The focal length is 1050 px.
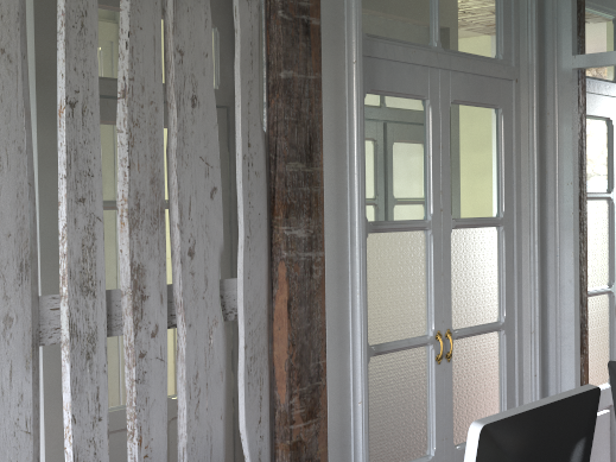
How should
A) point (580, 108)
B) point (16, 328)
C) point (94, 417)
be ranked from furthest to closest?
point (580, 108) > point (94, 417) > point (16, 328)

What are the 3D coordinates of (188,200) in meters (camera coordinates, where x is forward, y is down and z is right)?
(2.84, -0.08, -0.32)

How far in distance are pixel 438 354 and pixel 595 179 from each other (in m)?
1.48

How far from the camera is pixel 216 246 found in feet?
9.60

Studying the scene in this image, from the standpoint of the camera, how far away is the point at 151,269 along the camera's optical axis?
2745 millimetres

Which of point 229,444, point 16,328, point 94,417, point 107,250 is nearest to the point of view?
point 16,328

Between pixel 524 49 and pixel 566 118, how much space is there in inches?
12.9

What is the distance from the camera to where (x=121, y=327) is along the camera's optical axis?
106 inches

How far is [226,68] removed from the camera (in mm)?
5077

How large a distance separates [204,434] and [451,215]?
1.41 m

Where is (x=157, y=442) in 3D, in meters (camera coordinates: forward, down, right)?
(2.76, 0.55, -0.39)

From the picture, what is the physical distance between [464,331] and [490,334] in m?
0.21

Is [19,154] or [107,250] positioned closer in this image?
[19,154]

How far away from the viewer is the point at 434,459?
376 centimetres

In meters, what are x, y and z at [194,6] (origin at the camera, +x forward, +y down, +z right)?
(2.86, -0.61, -0.31)

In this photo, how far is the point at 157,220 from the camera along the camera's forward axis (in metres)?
2.76

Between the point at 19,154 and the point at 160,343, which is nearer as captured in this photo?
the point at 19,154

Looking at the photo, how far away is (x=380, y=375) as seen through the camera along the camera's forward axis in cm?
353

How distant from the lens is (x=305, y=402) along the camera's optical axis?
3.15 metres

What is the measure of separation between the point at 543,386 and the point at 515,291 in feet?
1.40

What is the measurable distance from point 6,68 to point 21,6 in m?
0.16

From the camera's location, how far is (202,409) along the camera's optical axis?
2886 mm

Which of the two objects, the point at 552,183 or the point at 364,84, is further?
the point at 552,183
